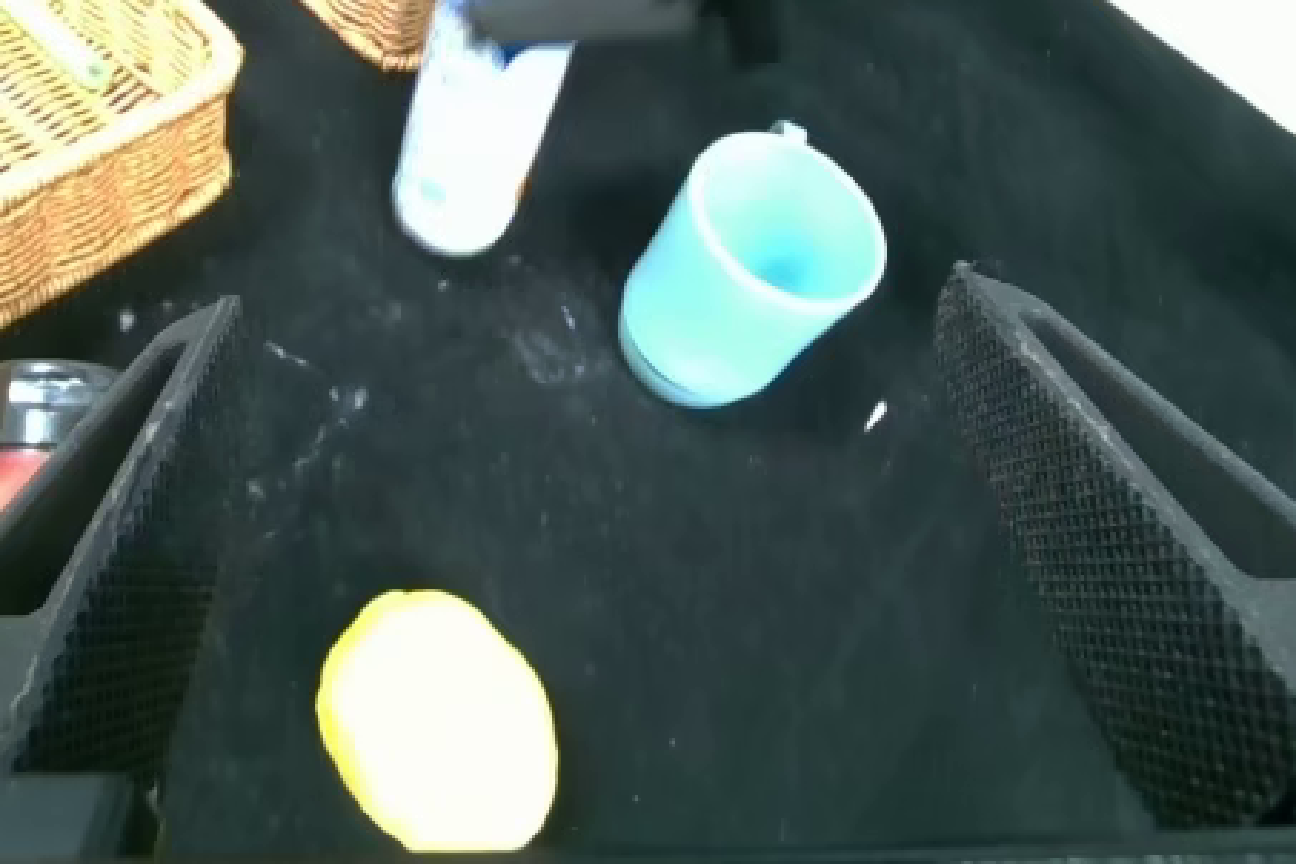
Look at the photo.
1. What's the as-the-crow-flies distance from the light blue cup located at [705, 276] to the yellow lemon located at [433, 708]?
The distance is about 17.2 cm.
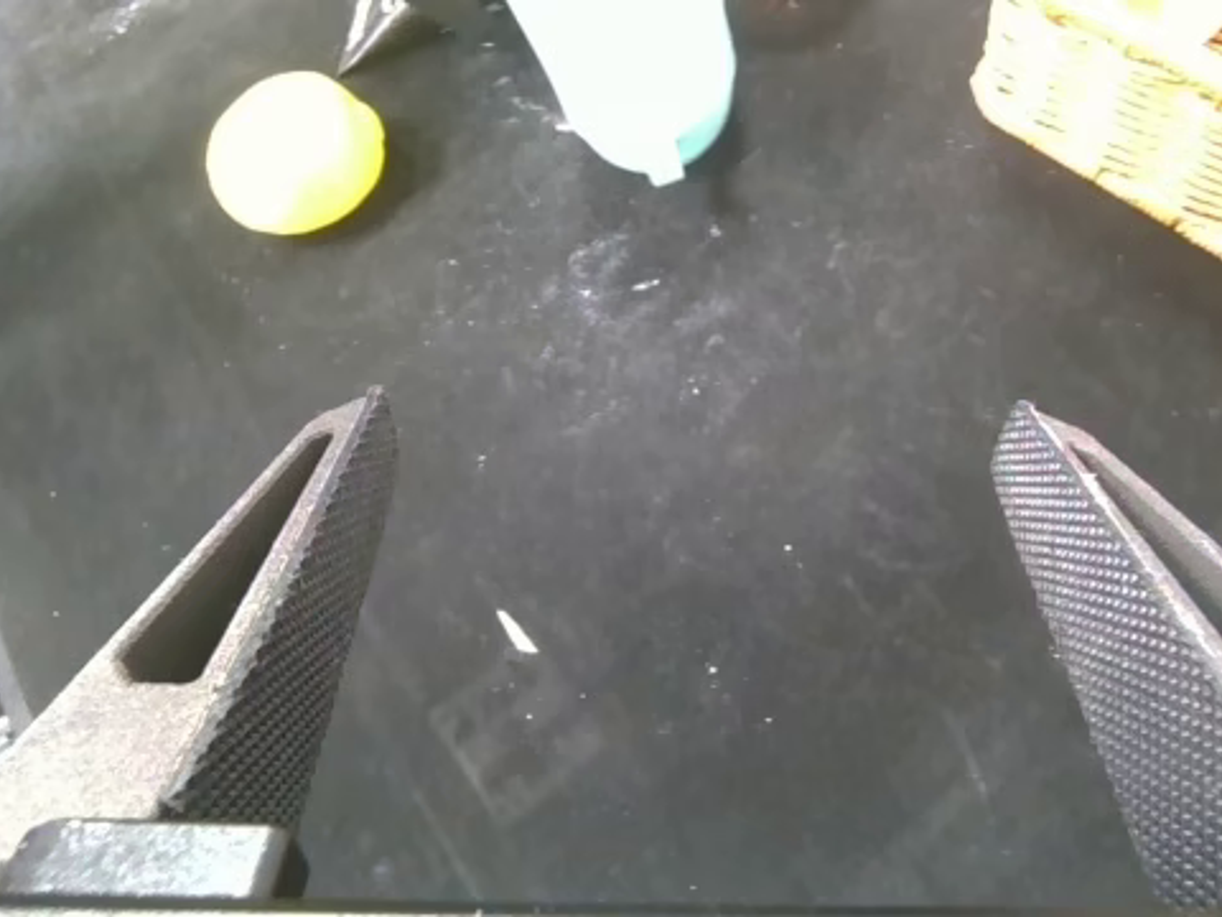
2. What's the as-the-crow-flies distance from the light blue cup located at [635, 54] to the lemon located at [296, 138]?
The distance is about 16.9 cm.
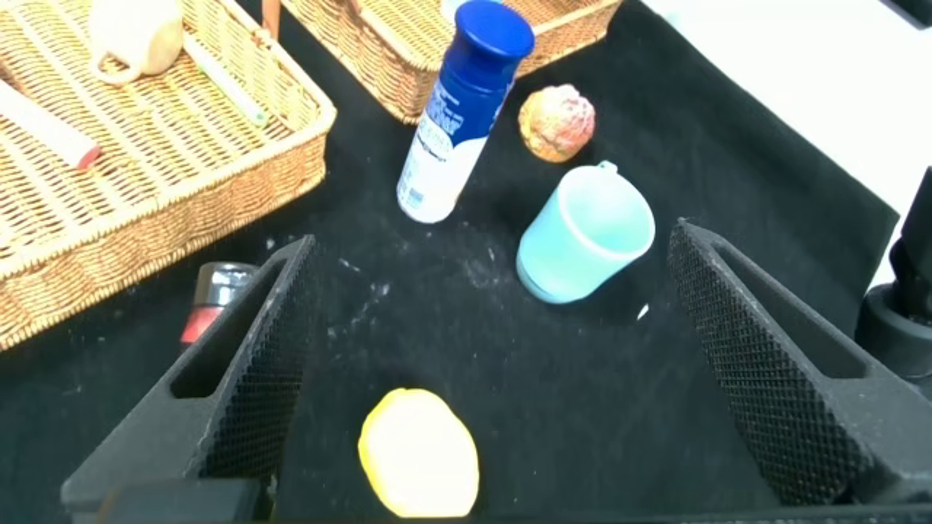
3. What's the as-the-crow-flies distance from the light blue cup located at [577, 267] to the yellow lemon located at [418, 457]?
The distance is about 17.6 cm.
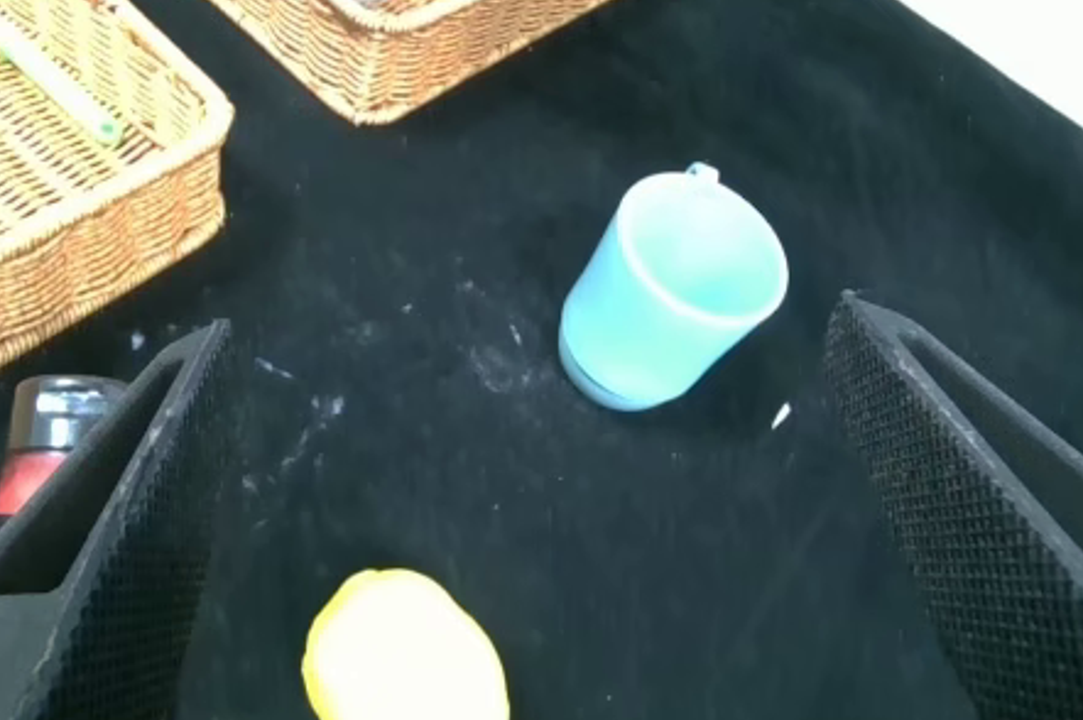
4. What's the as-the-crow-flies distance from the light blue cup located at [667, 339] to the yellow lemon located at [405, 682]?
The distance is about 17.5 cm.
